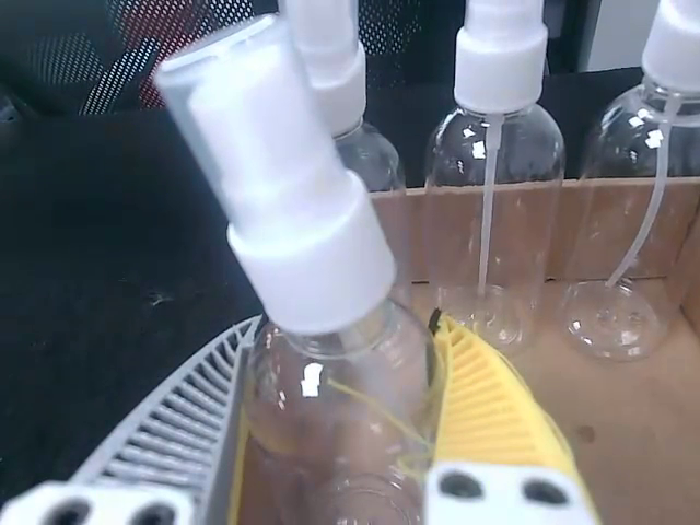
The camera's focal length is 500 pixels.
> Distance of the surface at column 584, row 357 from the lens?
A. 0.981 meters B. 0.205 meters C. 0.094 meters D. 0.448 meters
B
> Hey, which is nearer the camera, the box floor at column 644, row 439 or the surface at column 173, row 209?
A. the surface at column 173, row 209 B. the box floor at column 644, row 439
B
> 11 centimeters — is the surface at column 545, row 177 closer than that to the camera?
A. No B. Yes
A
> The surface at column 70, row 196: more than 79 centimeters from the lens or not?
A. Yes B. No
B
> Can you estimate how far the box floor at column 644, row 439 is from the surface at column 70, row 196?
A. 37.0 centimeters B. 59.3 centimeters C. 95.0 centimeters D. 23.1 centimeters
A
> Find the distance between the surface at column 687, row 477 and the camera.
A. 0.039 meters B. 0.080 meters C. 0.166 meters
C
